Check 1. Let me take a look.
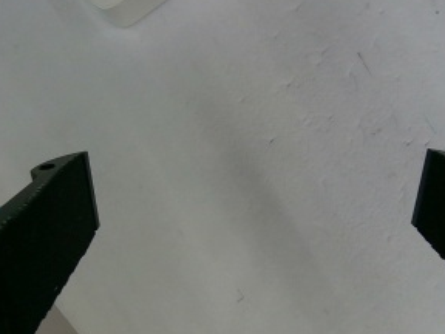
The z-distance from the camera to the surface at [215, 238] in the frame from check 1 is 20.1 centimetres.
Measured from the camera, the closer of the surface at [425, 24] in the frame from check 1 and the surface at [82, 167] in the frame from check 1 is the surface at [82, 167] in the frame from check 1.
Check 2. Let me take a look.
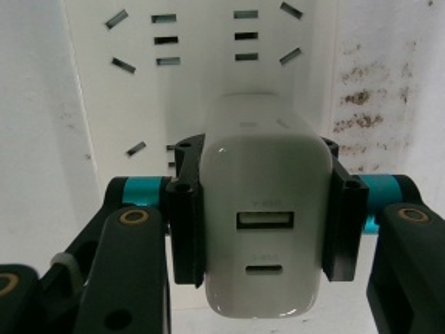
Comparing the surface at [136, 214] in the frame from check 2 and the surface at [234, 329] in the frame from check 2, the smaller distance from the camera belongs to the surface at [136, 214] in the frame from check 2.
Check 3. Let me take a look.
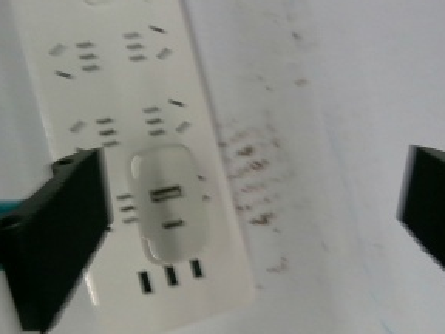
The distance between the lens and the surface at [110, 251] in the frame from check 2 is 6.4 centimetres.
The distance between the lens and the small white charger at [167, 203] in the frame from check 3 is 18.2 centimetres.
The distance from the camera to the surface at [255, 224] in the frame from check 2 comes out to 8.2 centimetres.
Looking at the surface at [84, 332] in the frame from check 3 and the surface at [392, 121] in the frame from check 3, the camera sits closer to the surface at [84, 332] in the frame from check 3.
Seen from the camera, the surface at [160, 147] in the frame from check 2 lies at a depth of 11.8 centimetres.
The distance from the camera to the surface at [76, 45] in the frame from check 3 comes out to 17.7 centimetres.
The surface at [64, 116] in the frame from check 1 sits 19.6 centimetres from the camera.
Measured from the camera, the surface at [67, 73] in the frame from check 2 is 13.3 centimetres away.
